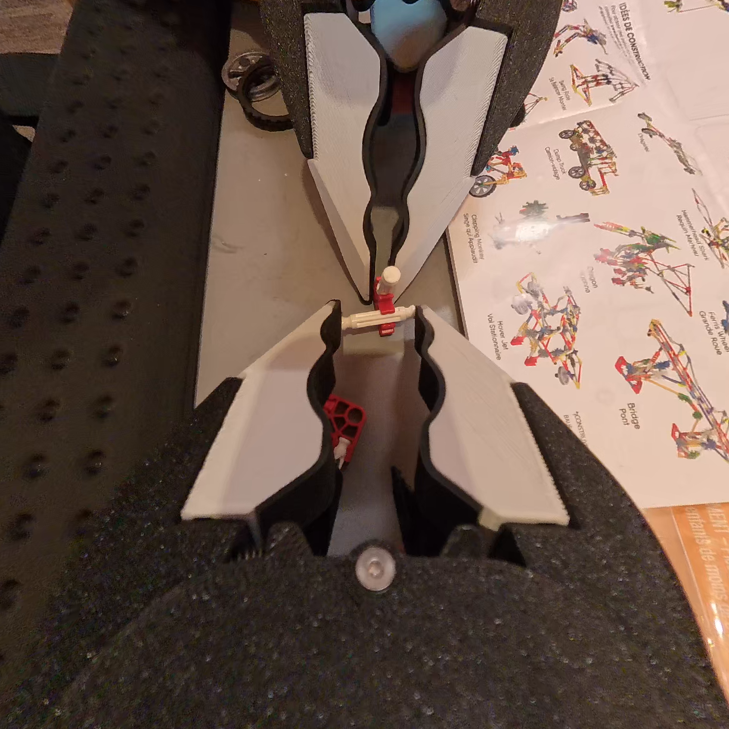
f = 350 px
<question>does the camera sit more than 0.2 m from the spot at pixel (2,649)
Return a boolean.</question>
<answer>False</answer>
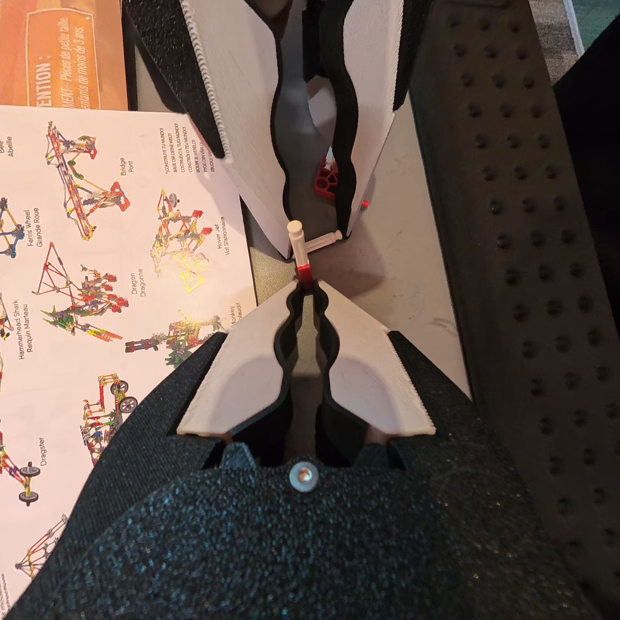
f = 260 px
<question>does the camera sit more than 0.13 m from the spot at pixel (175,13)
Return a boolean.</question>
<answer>False</answer>
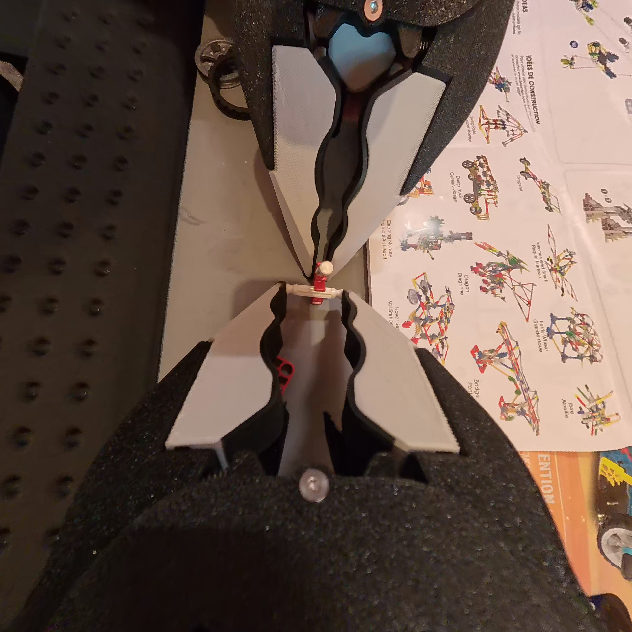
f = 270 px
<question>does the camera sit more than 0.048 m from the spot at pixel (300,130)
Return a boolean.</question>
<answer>True</answer>
